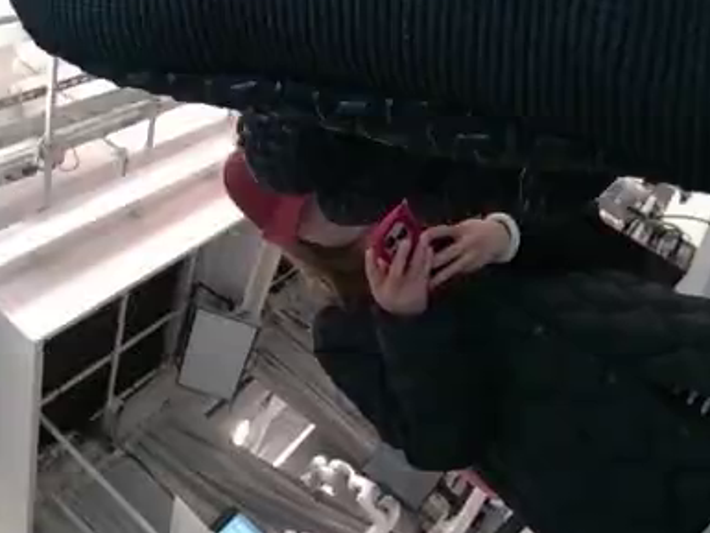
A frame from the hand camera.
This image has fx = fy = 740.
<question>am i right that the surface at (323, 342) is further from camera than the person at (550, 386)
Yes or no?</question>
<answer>yes</answer>
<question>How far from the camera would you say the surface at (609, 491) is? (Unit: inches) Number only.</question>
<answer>34.1</answer>
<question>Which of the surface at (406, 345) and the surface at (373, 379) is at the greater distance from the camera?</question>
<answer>surface at (373, 379)</answer>
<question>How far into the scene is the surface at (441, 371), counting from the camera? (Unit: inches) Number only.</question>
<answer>35.2</answer>
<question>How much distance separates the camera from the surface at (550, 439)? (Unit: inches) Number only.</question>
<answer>35.5</answer>
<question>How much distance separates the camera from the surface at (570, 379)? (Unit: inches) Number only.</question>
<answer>35.5</answer>
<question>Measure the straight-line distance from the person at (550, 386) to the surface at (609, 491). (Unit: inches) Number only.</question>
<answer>5.5</answer>
